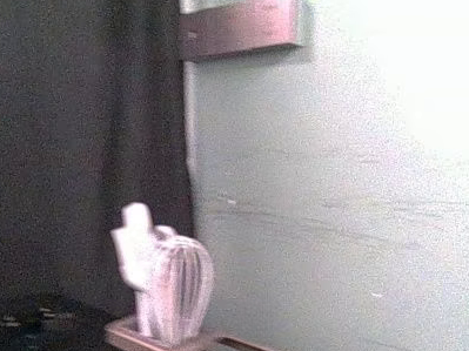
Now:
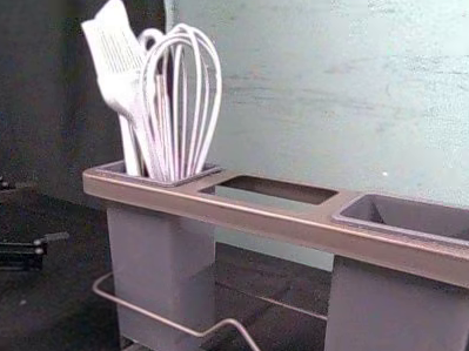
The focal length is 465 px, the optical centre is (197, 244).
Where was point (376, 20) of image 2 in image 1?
[363, 168]
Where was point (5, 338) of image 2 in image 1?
out of view
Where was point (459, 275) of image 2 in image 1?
out of view
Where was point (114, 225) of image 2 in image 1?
out of view
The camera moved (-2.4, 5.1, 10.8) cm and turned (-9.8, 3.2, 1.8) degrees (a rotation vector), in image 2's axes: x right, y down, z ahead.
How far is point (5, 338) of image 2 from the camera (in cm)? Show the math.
Match in image 1: out of view, so can't triangulate
Estimated depth ≈ 40.1 cm
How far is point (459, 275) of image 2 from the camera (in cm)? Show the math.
Match in image 1: out of view, so can't triangulate
Estimated depth ≈ 16.9 cm
